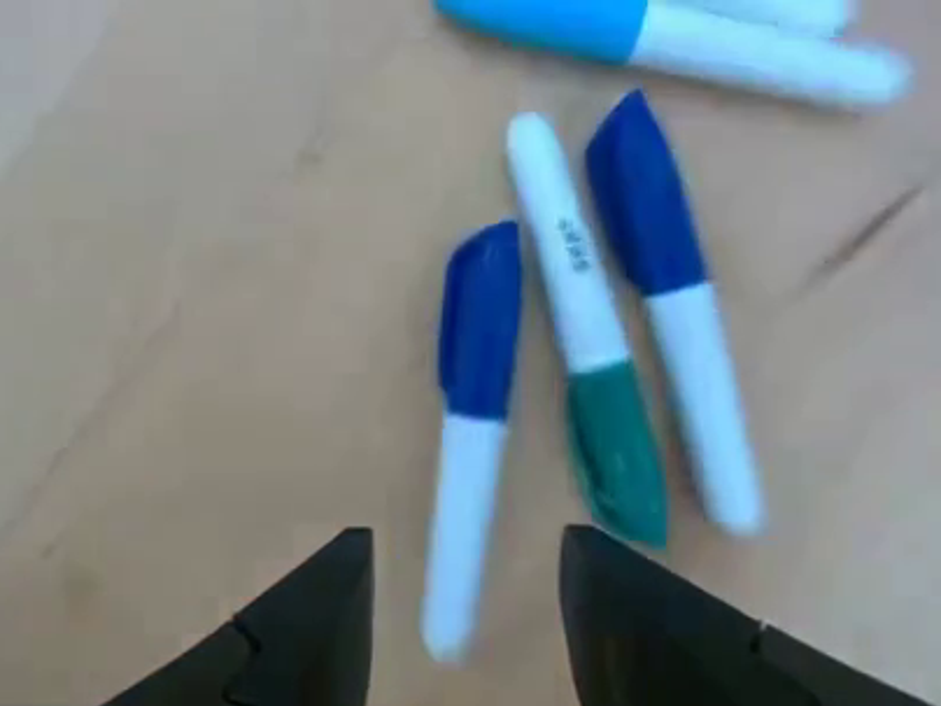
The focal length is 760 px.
axial distance tip to the blue-capped marker at (485, 271): 54 mm.
depth at the light-blue-capped marker at (676, 38): 142 mm.
L/R offset to the green-capped marker at (613, 446): 38 mm right.
the light-blue-capped marker at (676, 38) vertical misalignment, end effector frame: 76 mm up.
